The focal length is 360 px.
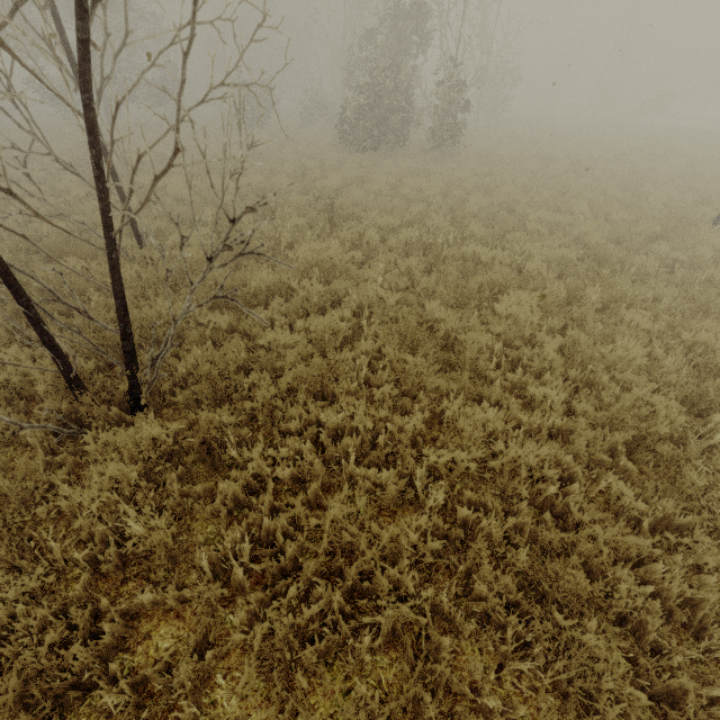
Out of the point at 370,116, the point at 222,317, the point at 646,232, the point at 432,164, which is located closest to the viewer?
the point at 222,317

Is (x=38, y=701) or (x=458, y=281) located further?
(x=458, y=281)

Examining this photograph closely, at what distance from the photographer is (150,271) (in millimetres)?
6230

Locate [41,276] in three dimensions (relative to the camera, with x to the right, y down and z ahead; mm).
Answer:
(-5260, -1382, 5938)

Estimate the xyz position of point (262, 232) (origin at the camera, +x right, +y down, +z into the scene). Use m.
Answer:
(-2.43, -3.19, 8.99)

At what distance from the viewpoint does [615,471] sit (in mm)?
3797

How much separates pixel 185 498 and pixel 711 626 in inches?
177

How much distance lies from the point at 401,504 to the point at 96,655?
8.35 feet

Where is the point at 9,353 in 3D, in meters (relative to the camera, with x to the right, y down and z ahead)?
(-4.52, -0.08, 4.64)

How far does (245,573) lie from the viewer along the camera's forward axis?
10.0ft

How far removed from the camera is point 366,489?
11.5ft

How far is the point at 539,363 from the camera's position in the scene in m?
4.96

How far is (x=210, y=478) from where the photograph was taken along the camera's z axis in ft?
12.5

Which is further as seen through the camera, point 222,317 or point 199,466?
point 222,317

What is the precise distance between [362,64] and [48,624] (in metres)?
24.9

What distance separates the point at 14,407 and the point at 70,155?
16872 mm

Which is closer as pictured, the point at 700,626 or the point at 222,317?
the point at 700,626

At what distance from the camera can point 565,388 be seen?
4.61m

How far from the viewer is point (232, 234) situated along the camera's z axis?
29.2 ft

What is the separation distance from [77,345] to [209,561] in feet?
12.8

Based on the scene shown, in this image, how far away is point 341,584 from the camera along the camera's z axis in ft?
9.09

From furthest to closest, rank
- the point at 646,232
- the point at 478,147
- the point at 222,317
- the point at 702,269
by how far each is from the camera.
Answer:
the point at 478,147
the point at 646,232
the point at 702,269
the point at 222,317
